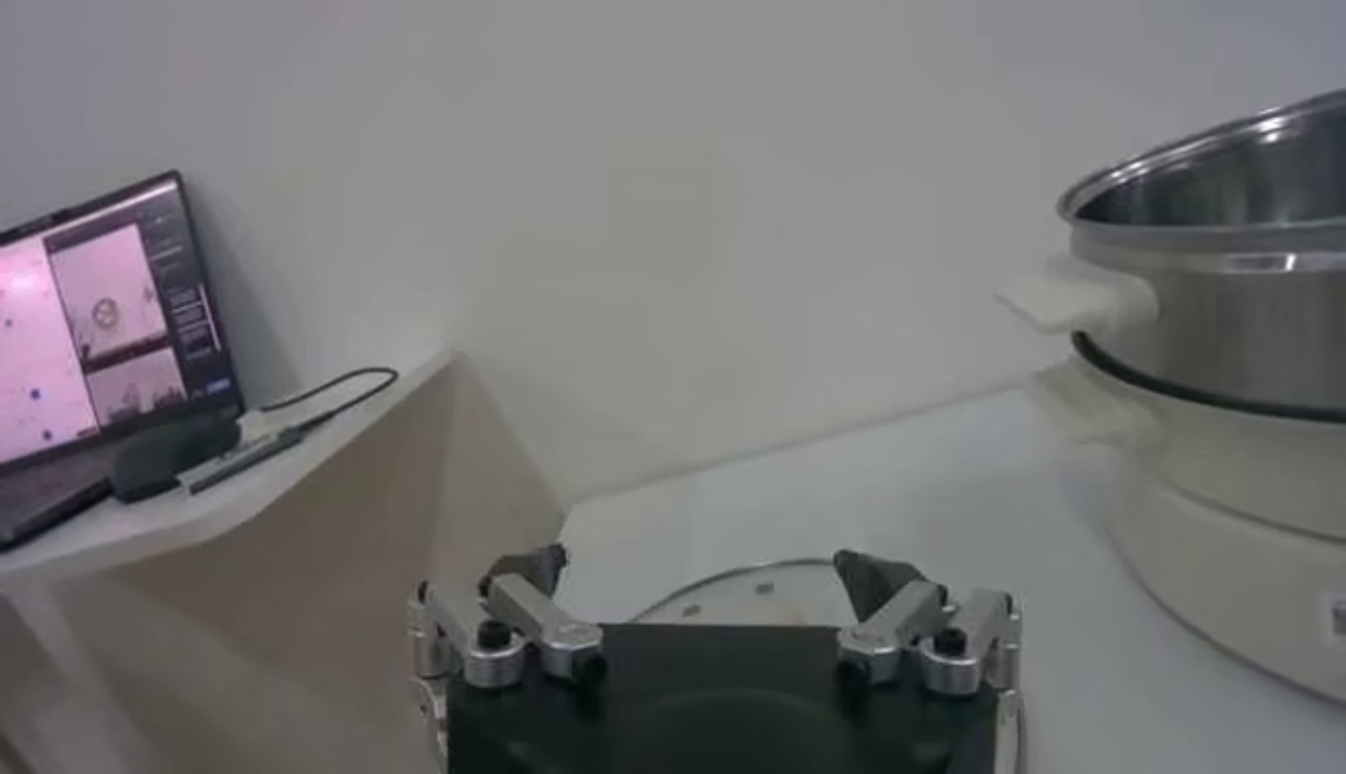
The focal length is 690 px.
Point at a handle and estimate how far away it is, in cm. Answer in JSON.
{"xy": [1077, 297], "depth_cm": 31.3}
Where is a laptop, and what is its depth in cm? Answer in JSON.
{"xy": [114, 354], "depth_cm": 71.0}
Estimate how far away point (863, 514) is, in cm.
56.6
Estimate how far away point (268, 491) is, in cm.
43.1
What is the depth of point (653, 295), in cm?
69.0
